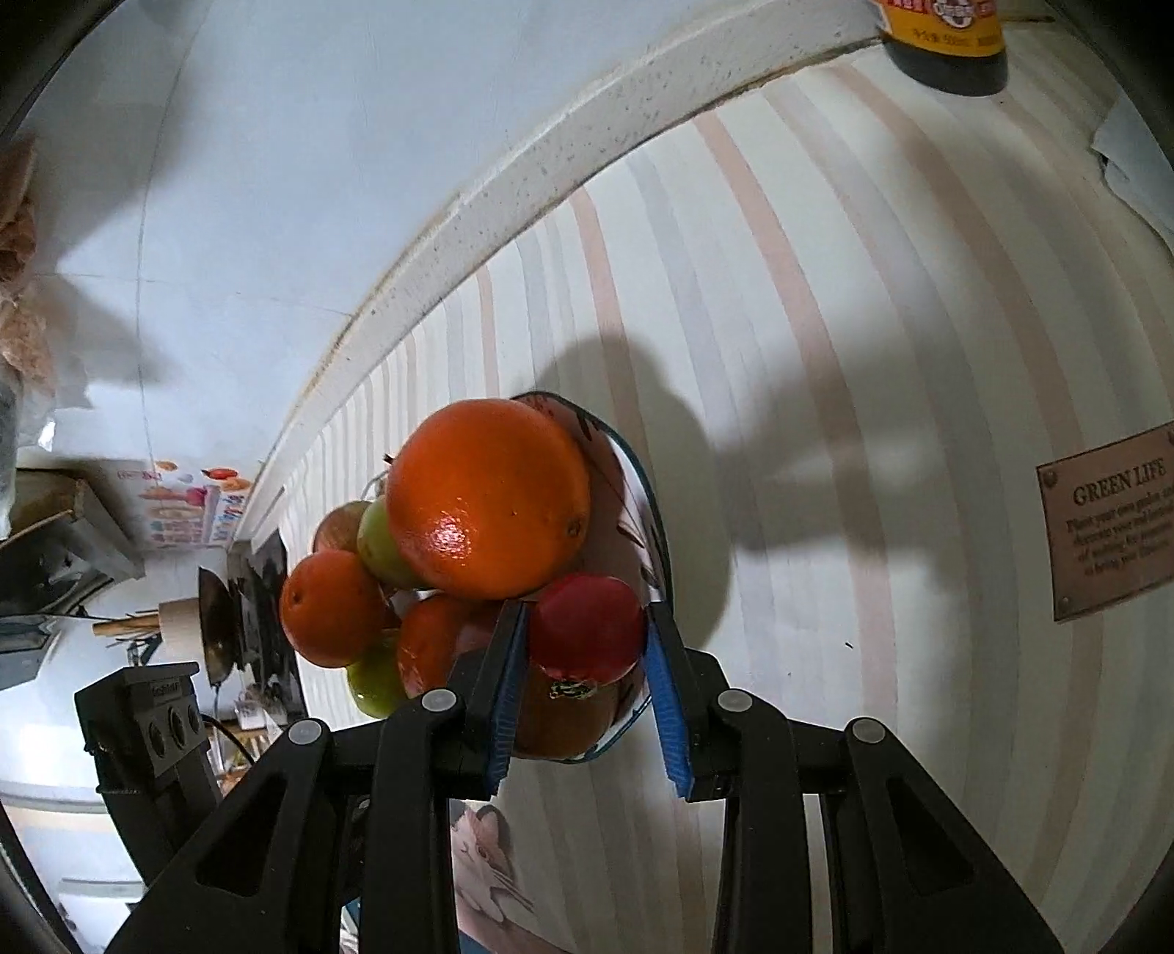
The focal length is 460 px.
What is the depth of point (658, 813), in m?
0.17
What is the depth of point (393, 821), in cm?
4.5
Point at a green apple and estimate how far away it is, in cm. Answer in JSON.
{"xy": [381, 555], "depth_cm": 19.8}
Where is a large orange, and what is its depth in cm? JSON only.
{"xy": [486, 488], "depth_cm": 13.4}
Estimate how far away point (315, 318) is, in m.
0.29
